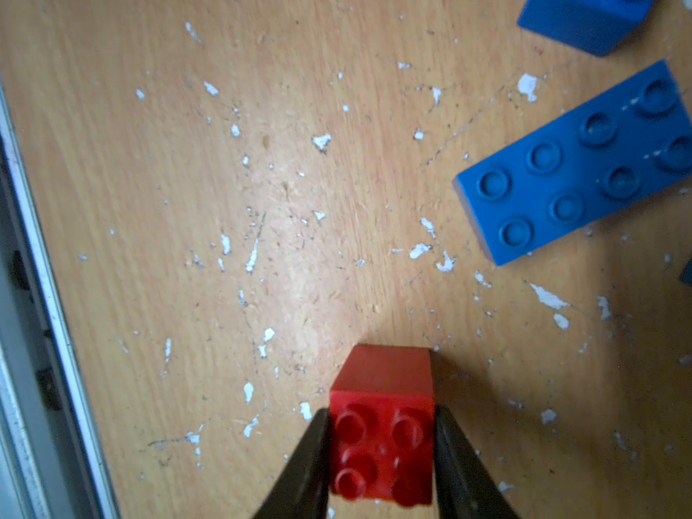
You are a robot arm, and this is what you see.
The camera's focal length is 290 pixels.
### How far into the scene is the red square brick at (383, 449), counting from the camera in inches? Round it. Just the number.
3

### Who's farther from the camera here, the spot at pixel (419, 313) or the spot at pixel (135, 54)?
spot at pixel (135, 54)

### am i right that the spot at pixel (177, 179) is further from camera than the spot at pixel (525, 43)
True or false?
True.

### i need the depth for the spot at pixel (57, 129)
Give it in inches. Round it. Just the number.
6

